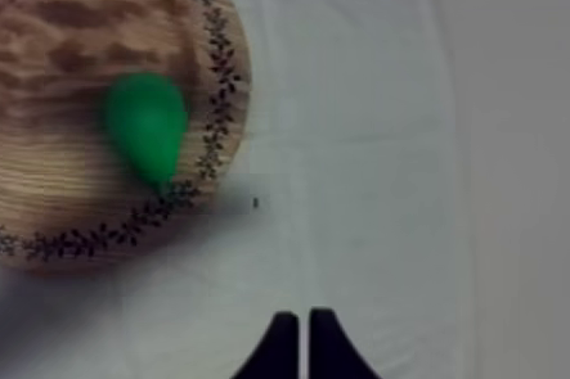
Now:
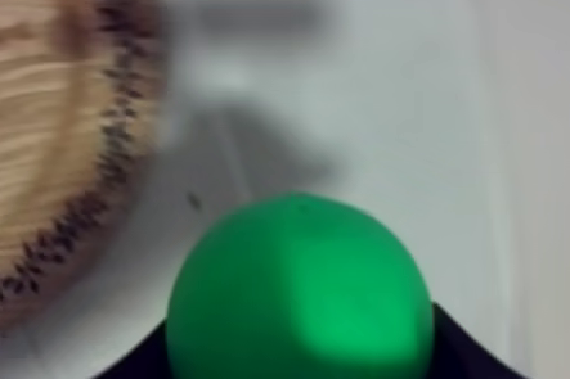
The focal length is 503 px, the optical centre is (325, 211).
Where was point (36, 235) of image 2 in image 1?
[143, 204]
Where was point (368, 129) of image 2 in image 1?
[375, 169]
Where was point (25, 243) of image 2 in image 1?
[133, 208]
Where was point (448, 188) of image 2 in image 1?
[425, 219]
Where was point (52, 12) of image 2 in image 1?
[175, 48]
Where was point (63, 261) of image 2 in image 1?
[159, 226]
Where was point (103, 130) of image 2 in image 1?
[203, 137]
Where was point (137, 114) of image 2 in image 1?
[228, 131]
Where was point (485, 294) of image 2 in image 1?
[446, 305]
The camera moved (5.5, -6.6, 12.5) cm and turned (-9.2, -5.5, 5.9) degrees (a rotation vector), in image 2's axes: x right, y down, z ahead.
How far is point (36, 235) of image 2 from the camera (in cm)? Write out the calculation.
Match in image 1: (143, 204)
Lens distortion: too large to triangulate
Depth by eye ≈ 24.8 cm
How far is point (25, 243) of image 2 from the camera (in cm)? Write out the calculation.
Match in image 1: (133, 208)
Lens distortion: too large to triangulate
Depth by eye ≈ 24.6 cm
